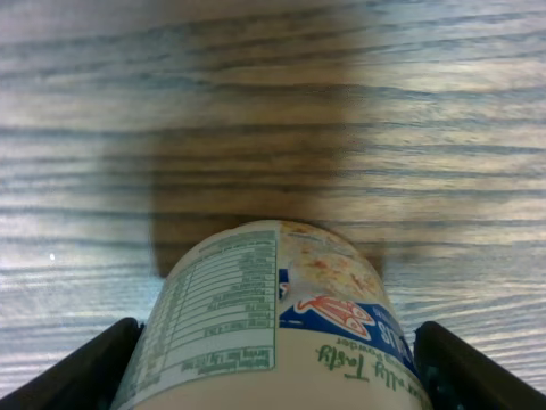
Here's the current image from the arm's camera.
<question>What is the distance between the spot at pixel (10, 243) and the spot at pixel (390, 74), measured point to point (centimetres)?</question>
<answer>11.1</answer>
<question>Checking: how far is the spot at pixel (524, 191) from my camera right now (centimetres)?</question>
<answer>9.8</answer>
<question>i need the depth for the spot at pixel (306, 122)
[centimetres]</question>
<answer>9.0</answer>
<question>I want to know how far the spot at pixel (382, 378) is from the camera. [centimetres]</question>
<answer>6.5</answer>
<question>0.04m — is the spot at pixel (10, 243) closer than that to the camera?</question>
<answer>nope</answer>
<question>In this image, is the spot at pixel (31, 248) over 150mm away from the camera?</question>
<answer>nope</answer>
